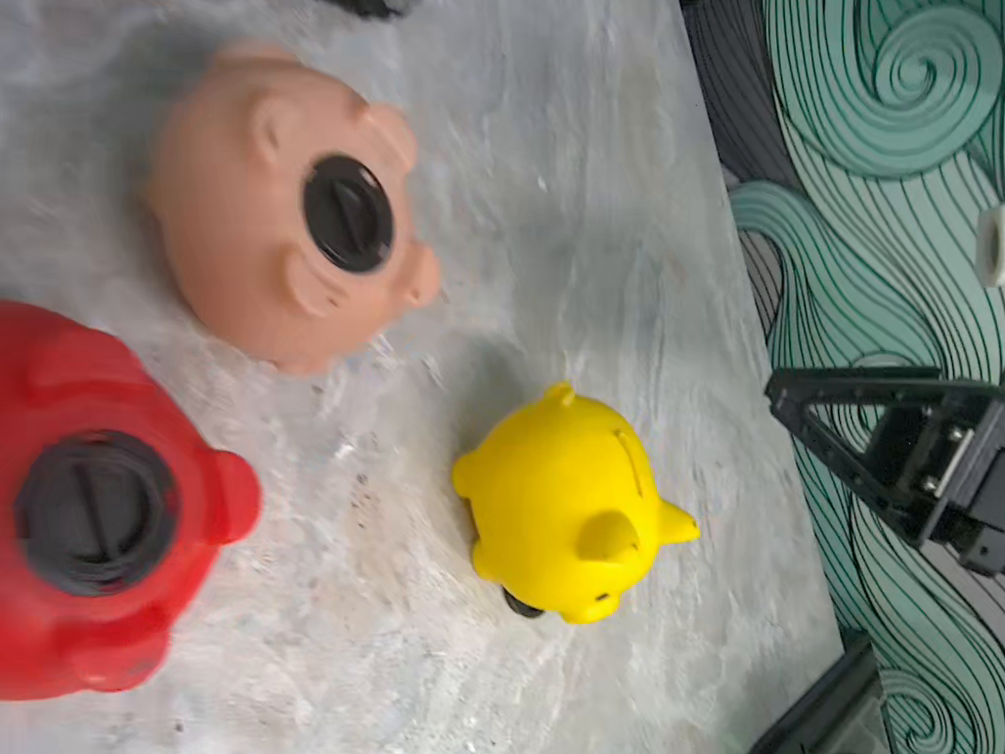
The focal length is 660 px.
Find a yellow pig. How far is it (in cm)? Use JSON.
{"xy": [576, 519], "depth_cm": 34.3}
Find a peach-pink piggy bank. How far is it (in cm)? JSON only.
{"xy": [303, 262], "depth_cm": 25.2}
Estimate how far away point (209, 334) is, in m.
0.316
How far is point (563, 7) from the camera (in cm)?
57.9
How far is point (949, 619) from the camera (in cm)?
69.0
